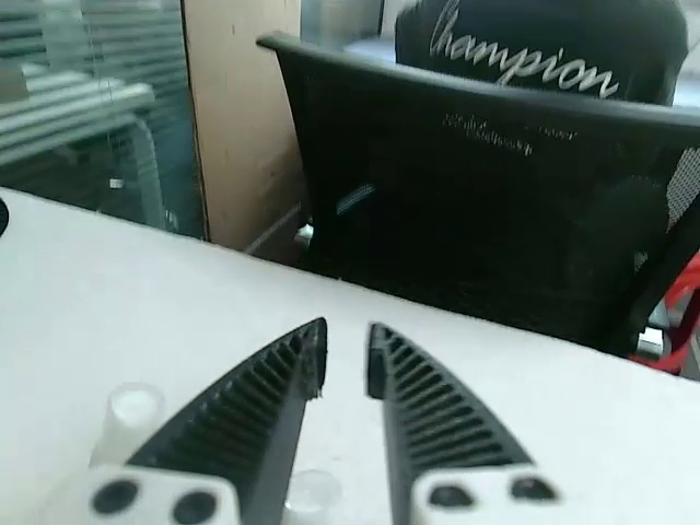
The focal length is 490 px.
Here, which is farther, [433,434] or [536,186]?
[536,186]

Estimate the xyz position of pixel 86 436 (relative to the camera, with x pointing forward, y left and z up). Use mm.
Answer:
(381, 210, -134)

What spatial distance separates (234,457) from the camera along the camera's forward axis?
0.087m

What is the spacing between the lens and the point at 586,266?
0.600 metres

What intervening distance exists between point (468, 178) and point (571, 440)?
12.02 inches

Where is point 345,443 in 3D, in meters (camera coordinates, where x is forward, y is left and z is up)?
(0.380, 0.011, -0.139)

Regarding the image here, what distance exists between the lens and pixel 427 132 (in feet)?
1.836

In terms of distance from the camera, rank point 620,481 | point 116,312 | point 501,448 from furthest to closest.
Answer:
point 116,312
point 620,481
point 501,448

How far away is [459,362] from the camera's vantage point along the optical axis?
462 mm

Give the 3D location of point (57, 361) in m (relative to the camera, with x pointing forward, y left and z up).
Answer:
(0.442, 0.270, -0.088)

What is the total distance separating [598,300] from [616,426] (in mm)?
258

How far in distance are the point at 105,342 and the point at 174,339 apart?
6.1 centimetres

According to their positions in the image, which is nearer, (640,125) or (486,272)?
(640,125)

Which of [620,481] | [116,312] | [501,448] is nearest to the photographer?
[501,448]

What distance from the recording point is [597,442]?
15.46 inches

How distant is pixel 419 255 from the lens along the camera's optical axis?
0.661 metres

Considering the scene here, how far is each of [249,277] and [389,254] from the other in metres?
0.198

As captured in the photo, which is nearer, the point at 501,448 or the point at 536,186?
the point at 501,448

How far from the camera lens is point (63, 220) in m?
0.651

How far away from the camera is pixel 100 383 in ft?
1.401

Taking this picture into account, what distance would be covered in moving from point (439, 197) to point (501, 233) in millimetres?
89

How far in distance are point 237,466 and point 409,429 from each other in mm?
32

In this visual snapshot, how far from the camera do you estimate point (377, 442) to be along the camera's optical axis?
0.382 m
